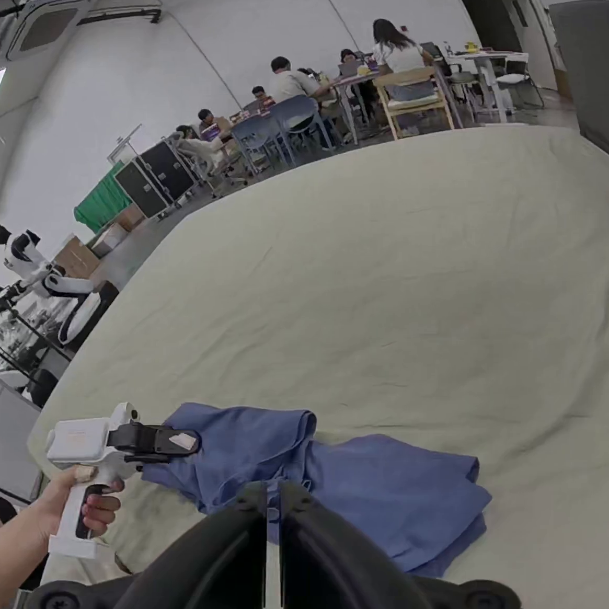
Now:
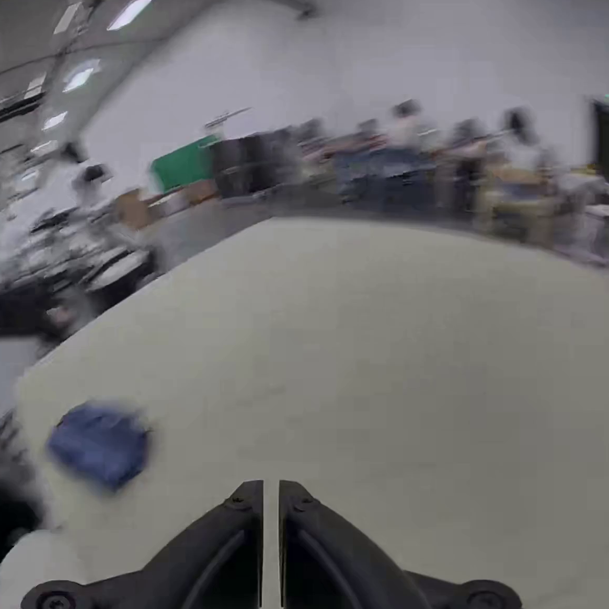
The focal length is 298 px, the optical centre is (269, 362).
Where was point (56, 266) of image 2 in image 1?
[31, 335]
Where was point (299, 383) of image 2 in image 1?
[234, 334]
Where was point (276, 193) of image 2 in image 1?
[200, 188]
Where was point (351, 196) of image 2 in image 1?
[266, 163]
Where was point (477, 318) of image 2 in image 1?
[382, 212]
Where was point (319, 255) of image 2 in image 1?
[235, 225]
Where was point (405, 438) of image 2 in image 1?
[331, 337]
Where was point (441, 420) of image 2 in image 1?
[363, 308]
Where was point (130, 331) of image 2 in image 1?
[98, 360]
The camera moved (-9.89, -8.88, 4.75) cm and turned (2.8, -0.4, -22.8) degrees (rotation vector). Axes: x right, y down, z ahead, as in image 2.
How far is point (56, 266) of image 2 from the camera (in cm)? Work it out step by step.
In image 1: (31, 335)
Lens distortion: too large to triangulate
Depth ≈ 352.2 cm
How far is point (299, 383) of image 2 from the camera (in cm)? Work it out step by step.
In image 1: (234, 334)
Lens distortion: small
With the camera's turn undone = (234, 334) rotated by (-2.8, 0.4, 22.8) degrees = (247, 337)
Shift in x = 247 - 299 = -52 px
Pixels from centre = 247 - 269 = -22 px
Depth = (focal length · move right - pixels from centre · move ahead) / shift = (298 · (-9.89) - (-22) · 4.75) / (-52) = (-2947.22 - (-104.5)) / (-52) = -2842.72 / (-52) = 54.7 cm
